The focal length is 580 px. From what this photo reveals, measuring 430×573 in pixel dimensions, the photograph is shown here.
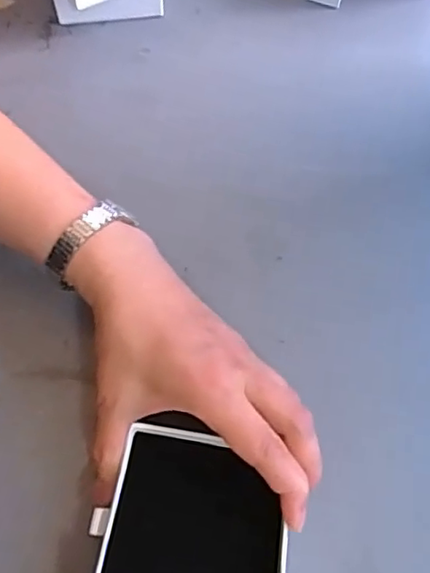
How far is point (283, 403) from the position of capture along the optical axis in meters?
0.307

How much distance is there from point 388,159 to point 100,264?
0.239 metres

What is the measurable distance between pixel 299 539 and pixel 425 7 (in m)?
0.450

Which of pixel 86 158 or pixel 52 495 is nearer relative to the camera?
pixel 52 495

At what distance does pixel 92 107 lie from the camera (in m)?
0.433

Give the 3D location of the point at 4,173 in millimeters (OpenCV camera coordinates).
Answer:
(-115, -64, 314)

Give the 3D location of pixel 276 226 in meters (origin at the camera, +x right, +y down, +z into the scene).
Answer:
(0.043, -0.044, 0.398)

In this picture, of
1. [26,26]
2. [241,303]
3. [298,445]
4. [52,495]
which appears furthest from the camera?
[26,26]

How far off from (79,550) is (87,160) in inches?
9.40

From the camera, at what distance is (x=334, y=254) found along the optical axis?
0.394 metres

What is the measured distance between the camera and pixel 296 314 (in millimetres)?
382

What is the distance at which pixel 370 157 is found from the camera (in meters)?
0.421

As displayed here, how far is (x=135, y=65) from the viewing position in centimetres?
45.5

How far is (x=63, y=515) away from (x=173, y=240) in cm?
16.3

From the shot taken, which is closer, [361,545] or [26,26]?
[361,545]

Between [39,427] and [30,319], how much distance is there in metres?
0.064

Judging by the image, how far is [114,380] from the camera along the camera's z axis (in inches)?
12.19

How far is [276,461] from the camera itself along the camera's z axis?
0.295 metres

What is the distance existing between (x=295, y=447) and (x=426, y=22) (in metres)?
0.396

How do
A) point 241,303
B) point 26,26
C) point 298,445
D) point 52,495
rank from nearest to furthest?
1. point 298,445
2. point 52,495
3. point 241,303
4. point 26,26

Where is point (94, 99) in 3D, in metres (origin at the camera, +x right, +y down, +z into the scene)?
(-0.095, -0.148, 0.436)

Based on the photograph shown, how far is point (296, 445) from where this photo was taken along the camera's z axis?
30.4 centimetres

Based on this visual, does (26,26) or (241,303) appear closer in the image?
(241,303)
